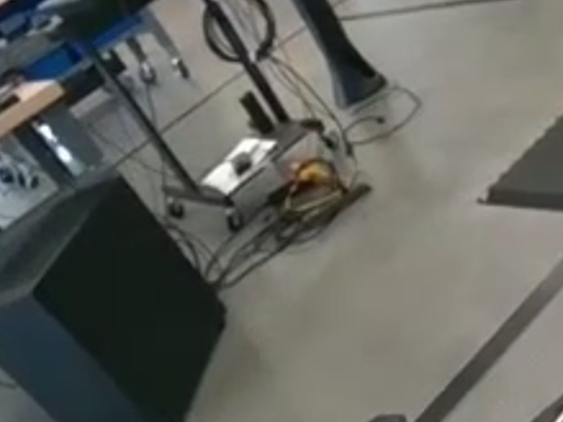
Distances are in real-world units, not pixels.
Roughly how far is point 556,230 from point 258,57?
63.92 inches

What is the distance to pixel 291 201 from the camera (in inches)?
130.46

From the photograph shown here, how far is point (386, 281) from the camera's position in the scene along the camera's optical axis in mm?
2465

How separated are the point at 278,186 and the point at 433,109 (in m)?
0.682

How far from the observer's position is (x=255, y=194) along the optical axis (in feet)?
11.139

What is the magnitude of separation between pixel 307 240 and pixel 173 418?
2.765 feet

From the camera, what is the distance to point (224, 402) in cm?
241.4

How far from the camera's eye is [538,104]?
9.403ft

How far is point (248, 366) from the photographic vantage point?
2.511 metres

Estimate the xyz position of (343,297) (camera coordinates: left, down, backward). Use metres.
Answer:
(-0.189, 0.260, -2.540)

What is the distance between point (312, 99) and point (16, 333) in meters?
1.860

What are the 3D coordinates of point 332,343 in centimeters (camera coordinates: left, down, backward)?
(-14.5, 37.0, -234.7)

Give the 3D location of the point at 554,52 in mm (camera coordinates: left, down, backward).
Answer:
(-1044, -619, -3151)

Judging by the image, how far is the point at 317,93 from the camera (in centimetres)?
393.0

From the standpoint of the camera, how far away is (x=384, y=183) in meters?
3.029

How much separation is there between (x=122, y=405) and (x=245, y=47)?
1.595 meters

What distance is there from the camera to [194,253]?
3299 millimetres
